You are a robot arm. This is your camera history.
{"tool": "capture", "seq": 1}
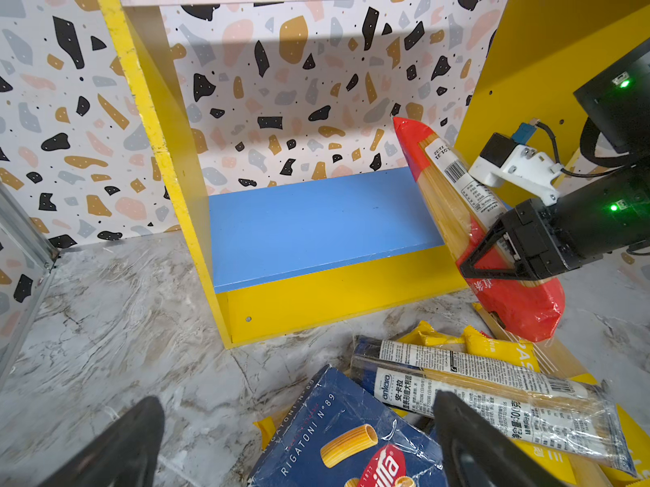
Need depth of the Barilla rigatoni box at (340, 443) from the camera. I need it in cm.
27.2

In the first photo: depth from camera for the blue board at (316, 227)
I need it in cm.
42.2

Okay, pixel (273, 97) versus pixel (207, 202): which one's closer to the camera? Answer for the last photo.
pixel (207, 202)

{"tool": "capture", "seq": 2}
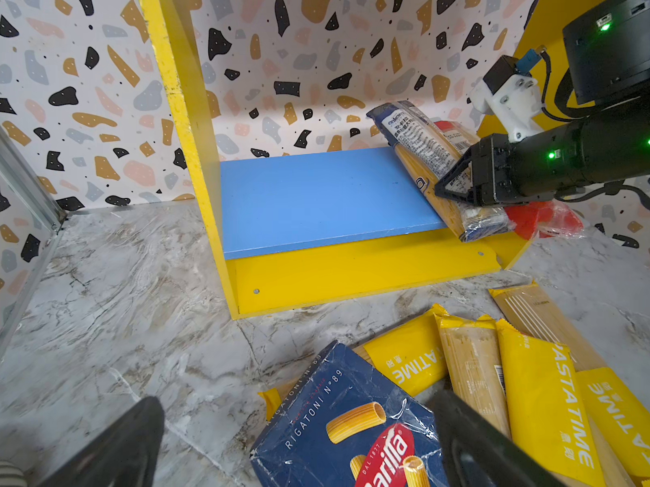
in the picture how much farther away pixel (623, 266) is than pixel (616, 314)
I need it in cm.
8.1

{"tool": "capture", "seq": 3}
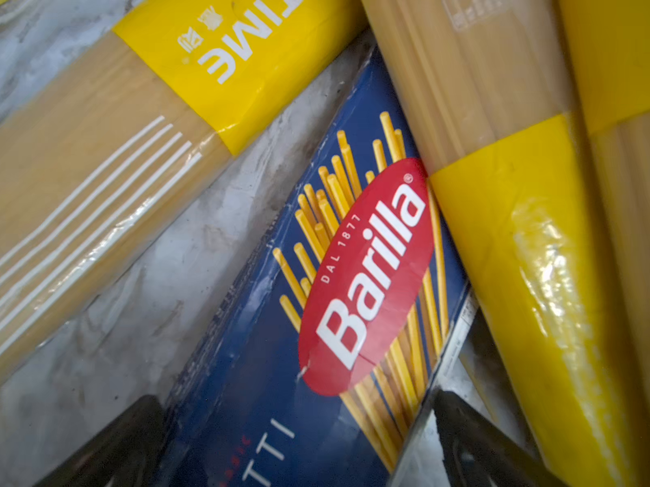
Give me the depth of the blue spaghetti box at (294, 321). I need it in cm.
9.0

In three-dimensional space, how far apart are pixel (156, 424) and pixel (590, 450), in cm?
13.2

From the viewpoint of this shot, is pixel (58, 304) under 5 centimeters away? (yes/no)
No.

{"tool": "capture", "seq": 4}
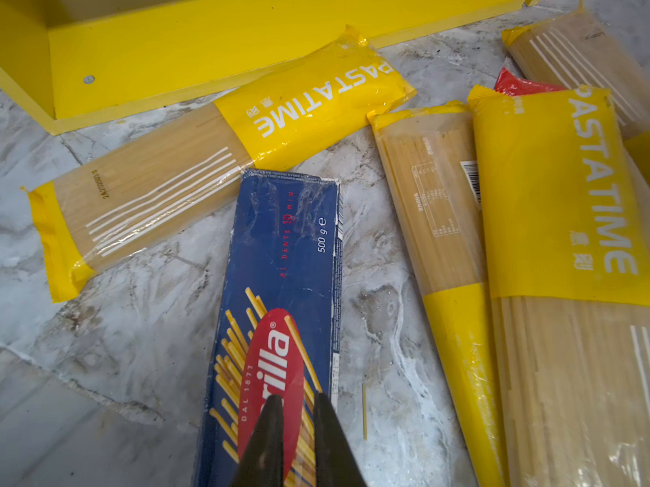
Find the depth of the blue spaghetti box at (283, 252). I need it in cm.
16.8

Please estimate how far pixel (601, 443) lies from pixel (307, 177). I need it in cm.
20.2

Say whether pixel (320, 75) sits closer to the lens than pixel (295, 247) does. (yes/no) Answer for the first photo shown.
No.

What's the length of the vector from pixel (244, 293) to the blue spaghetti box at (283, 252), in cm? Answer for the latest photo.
3.3

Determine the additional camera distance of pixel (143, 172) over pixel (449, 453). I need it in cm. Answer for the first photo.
45.3

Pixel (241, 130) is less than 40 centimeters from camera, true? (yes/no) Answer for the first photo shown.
No.

